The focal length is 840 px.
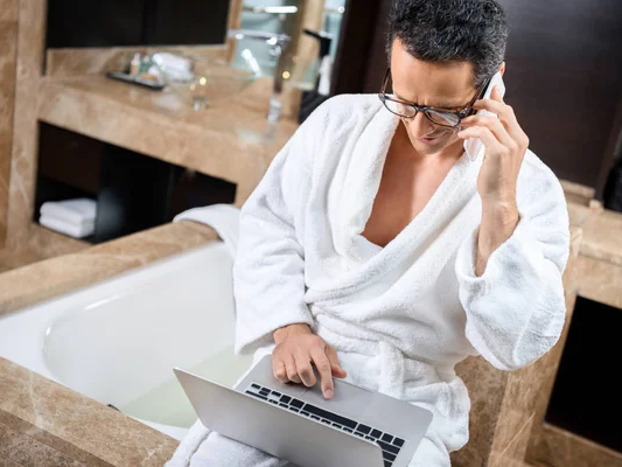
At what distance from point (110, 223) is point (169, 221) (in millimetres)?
219

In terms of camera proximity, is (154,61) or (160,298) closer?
(160,298)

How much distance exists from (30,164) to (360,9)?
1.39 meters

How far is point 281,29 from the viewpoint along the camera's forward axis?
299 centimetres

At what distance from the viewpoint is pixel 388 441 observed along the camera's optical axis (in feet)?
4.25

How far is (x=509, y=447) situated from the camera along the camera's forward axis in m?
1.86

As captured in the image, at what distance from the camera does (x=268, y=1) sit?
300 centimetres

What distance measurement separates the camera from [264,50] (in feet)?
10.0

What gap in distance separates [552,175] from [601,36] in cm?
128

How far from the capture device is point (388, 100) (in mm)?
1333

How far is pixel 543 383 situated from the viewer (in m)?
2.05

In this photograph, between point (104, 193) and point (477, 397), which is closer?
point (477, 397)

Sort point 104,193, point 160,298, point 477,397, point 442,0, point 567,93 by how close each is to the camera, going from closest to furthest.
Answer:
point 442,0 → point 477,397 → point 160,298 → point 567,93 → point 104,193

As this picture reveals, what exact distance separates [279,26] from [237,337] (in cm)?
169

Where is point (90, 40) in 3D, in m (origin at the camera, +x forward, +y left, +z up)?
(3.17, 0.84, 0.73)

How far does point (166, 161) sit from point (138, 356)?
3.37 feet

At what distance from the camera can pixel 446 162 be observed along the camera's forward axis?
4.82 feet

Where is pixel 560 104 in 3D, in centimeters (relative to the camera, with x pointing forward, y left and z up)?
(256, -77, 40)

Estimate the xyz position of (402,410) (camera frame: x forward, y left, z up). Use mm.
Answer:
(1374, -150, -291)

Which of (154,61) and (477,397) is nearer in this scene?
(477,397)

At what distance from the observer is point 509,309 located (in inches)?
50.5

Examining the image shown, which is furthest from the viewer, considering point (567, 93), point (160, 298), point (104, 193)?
point (104, 193)

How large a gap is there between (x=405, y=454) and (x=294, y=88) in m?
1.96
